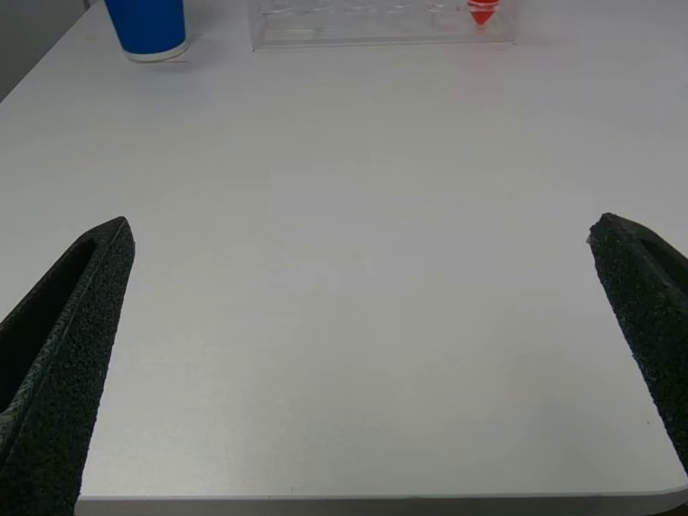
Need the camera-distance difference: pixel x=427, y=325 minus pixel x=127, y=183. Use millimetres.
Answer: -94 millimetres.
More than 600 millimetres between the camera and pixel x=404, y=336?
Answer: Nope.
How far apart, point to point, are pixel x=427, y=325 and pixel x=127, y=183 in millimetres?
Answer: 219 millimetres.
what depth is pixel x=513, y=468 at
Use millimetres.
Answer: 225 millimetres.
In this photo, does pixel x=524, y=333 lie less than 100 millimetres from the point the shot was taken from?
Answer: Nope.
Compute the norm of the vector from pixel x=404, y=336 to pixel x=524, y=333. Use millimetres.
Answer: 56 millimetres.
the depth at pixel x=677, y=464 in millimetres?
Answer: 226 millimetres.
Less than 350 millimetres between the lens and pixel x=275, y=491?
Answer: Yep.
